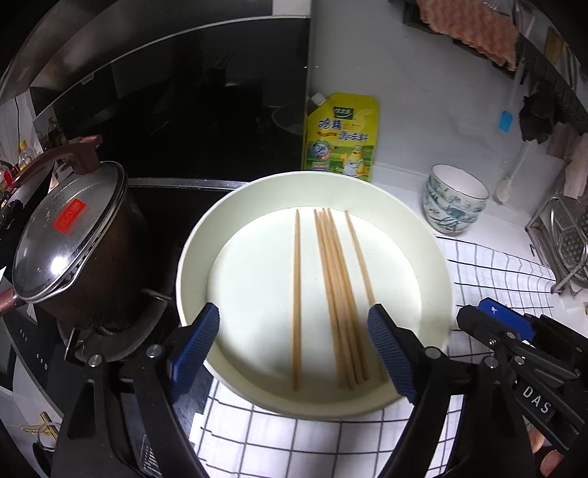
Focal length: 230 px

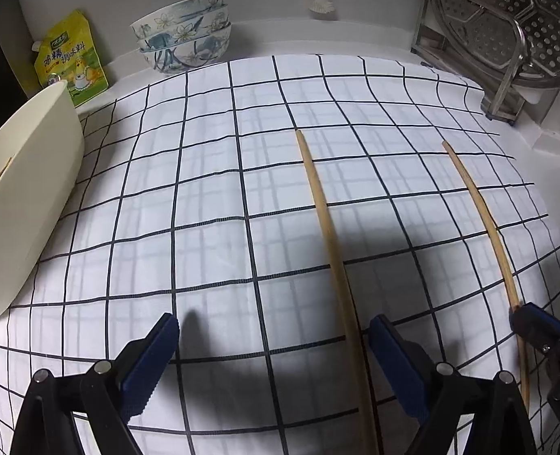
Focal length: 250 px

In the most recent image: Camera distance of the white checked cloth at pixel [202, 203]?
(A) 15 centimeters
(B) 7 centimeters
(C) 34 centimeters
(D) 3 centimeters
A
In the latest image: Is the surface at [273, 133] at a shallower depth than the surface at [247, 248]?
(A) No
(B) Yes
A
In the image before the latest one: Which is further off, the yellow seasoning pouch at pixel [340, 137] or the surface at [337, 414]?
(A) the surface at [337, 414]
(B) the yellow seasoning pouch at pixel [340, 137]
B
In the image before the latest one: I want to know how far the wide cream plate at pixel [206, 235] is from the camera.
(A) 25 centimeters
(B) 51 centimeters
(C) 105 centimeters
A
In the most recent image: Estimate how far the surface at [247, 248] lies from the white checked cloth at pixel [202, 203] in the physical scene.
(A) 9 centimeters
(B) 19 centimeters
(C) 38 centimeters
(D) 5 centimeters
D
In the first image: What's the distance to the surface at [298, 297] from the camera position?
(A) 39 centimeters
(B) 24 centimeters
B
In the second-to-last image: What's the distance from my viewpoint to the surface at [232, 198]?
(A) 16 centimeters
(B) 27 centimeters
B
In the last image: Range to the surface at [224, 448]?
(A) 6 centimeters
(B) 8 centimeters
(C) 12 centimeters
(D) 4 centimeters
B
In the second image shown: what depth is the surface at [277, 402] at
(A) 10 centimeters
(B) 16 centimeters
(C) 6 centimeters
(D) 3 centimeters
A
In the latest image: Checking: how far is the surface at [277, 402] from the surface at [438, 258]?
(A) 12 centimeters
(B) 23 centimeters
A
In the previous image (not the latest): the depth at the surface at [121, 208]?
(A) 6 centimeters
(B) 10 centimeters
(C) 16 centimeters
C
